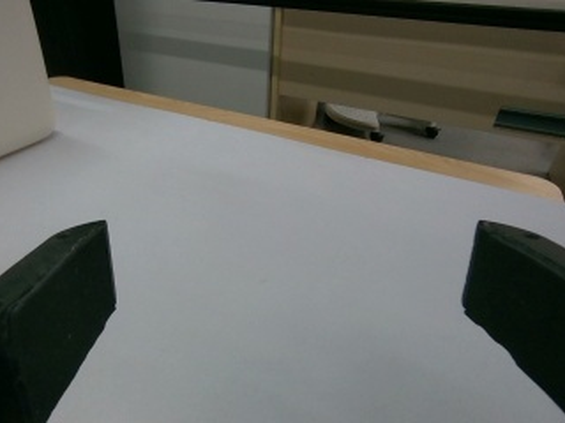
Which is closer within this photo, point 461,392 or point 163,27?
point 461,392

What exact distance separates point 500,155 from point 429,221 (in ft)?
6.010

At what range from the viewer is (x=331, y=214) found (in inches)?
12.77

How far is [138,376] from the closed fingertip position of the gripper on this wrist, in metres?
0.132

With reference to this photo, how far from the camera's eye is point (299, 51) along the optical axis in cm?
142.3

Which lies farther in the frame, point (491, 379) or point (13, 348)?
point (491, 379)

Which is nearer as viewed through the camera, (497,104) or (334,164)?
(334,164)

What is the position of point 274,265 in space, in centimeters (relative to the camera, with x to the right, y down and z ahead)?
(-0.6, 3.7, 26.7)

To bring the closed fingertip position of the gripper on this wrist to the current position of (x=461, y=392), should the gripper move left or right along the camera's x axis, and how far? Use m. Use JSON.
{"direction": "right", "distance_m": 0.089}

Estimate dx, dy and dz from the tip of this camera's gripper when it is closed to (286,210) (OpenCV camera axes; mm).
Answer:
(3, -7, 212)

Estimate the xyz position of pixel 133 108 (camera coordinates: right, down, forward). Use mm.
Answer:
(-203, -140, 506)

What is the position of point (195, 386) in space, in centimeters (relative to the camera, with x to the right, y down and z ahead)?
(-4.4, 8.8, 18.8)

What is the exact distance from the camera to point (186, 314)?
22.5 cm

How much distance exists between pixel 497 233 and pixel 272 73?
1.495 metres

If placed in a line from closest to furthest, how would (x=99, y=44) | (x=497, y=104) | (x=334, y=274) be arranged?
(x=334, y=274), (x=497, y=104), (x=99, y=44)

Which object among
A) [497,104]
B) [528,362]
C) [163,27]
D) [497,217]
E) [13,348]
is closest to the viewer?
[13,348]

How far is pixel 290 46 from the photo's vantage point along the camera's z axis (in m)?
1.425

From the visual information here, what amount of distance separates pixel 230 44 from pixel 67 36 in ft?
1.891

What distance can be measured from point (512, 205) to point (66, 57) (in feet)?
4.725

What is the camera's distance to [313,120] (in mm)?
2062

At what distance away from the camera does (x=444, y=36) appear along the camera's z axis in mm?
1229

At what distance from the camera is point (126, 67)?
1662 millimetres

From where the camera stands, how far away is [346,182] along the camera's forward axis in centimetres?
37.2

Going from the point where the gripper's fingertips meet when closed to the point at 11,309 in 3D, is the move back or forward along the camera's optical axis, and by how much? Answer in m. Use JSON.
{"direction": "back", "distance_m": 0.057}

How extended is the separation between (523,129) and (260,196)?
1239mm

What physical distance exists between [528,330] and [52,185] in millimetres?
365

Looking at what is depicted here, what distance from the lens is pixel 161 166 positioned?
14.82 inches
